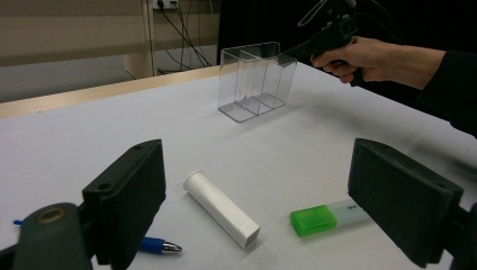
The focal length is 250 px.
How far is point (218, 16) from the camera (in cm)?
179.2
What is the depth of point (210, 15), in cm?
175.4
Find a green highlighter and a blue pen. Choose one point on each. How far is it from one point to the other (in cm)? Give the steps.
Green highlighter: pixel (323, 217), depth ≈ 23.9 cm
Blue pen: pixel (156, 245), depth ≈ 20.4 cm
Gap across the image ≈ 15.3 cm
Depth gap = 23.9 − 20.4 = 3.5 cm
Distance = √(gap across the image² + depth gap²) = √(15.3² + 3.5²) = 15.7 cm
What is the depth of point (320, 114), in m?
0.449
